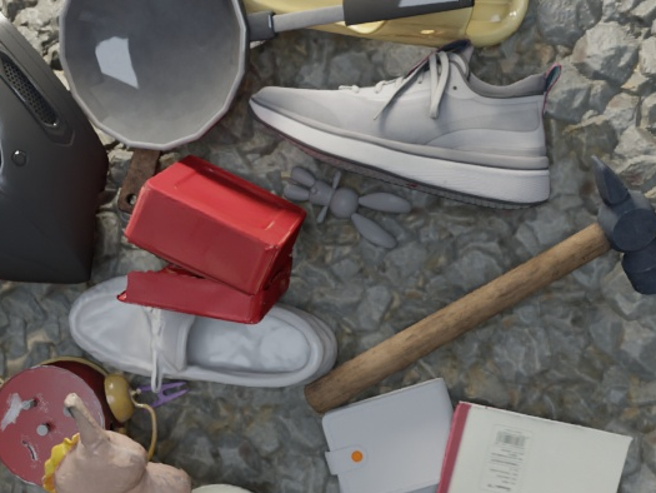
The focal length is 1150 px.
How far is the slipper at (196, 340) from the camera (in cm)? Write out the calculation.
Opposite edges: (68, 314), (333, 365)
True size across the view ≈ 24.2 cm
Size in pixels = √((333 - 68)² + (365 - 314)²) = 270 px
Depth = focal length · true size / size in pixels = 1150 · 24.2 / 270 = 103.1 cm
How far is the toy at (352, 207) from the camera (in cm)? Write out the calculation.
Opposite edges: (282, 191), (396, 238)
True size across the view ≈ 10.9 cm
Size in pixels = √((396 - 282)² + (238 - 191)²) = 123 px
Depth = focal length · true size / size in pixels = 1150 · 10.9 / 123 = 101.9 cm
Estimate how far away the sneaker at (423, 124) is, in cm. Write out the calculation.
Opposite edges: (249, 96), (550, 174)
True size across the view ≈ 26.1 cm
Size in pixels = √((550 - 249)² + (174 - 96)²) = 311 px
Depth = focal length · true size / size in pixels = 1150 · 26.1 / 311 = 96.5 cm
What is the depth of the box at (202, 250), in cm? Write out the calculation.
Opposite edges: (127, 221), (292, 260)
True size across the view ≈ 14.3 cm
Size in pixels = √((292 - 127)² + (260 - 221)²) = 170 px
Depth = focal length · true size / size in pixels = 1150 · 14.3 / 170 = 96.7 cm
